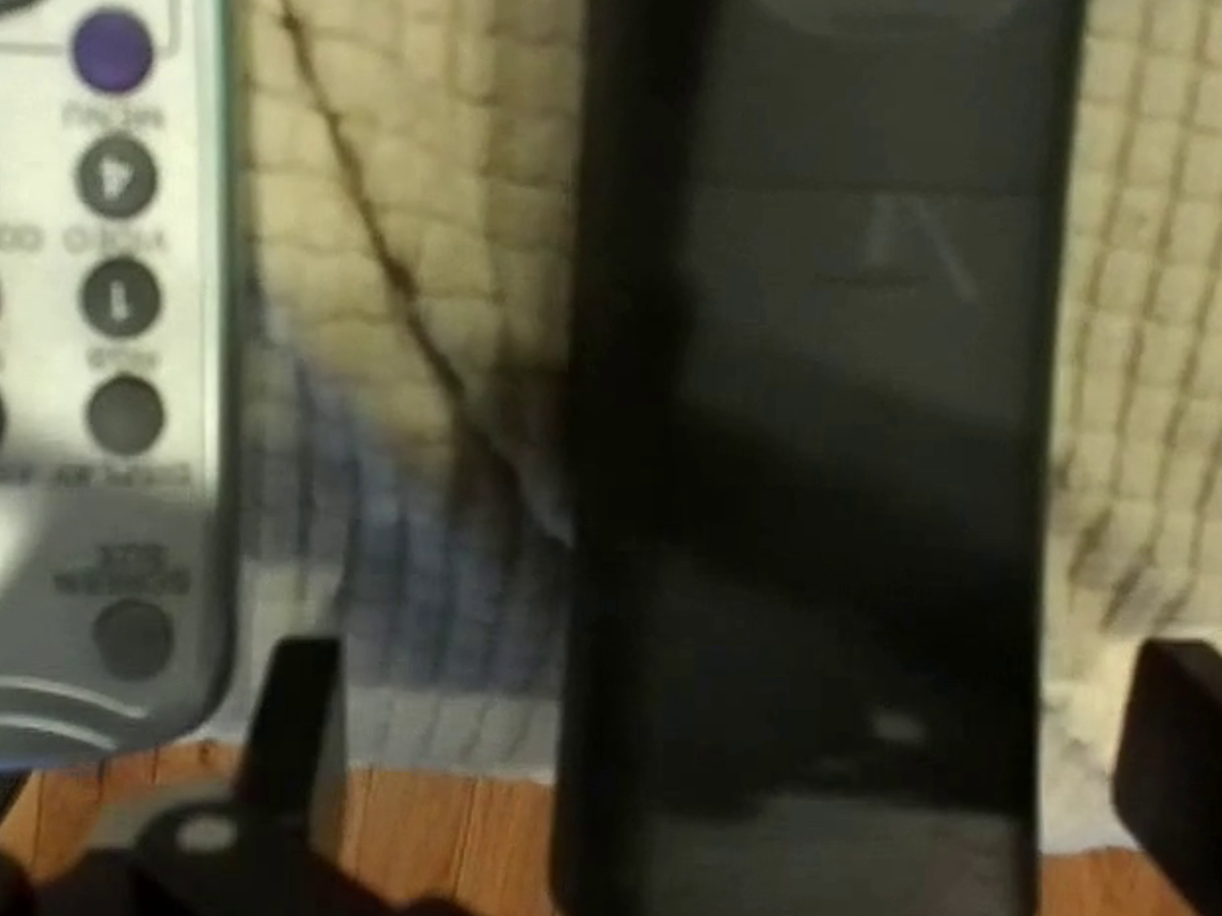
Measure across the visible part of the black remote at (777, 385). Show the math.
True span ~ 5.0 cm
Edges: (567, 376), (1050, 398)
Span in pixels = sqrt((1050 - 567)**2 + (398 - 376)**2) = 484 px
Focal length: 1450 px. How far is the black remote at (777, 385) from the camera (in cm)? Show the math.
Depth = focal length * true span / span in pixels = 1450 * 5.0 / 484 = 15.0 cm
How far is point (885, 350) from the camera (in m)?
0.146
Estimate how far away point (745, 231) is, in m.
0.143
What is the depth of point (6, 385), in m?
0.136
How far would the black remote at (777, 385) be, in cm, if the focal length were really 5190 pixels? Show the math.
Depth = focal length * true span / span in pixels = 5190 * 5.0 / 484 = 53.6 cm
